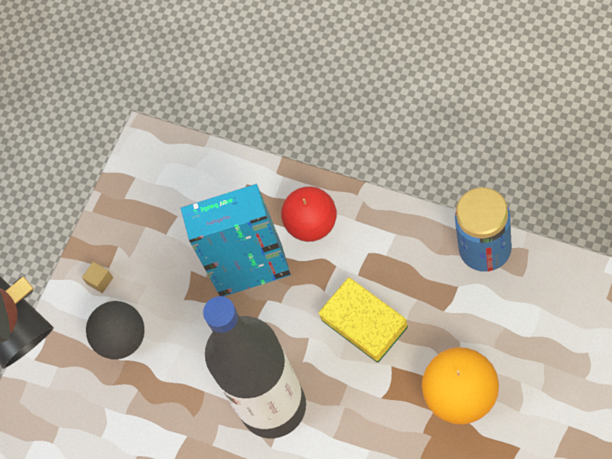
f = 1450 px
Prompt: I'm trying to figure out if the spot at pixel [511, 193] or the bottle at [252, 371] is closer to the camera. Which? Reply in plain English.
Response: Pretty sure it's the bottle at [252, 371].

Prompt: Is the jar at [483, 229] farther from the camera than the spot at pixel [529, 34]?
Response: no

Prompt: how much further back is the spot at pixel [108, 117] compared to the spot at pixel [186, 213]
(Unit: metres) Reply in plain English.
Response: The spot at pixel [108, 117] is 1.10 m farther back.

Prompt: Depth to the block at [97, 277], please. (Unit: metres) Reply in plain English.
Response: It's about 1.69 m away.

Prompt: Seen from the camera, which is farther off, the box at [236, 240] or the spot at pixel [29, 301]? Reply in plain English.
Response: The spot at pixel [29, 301], by depth.

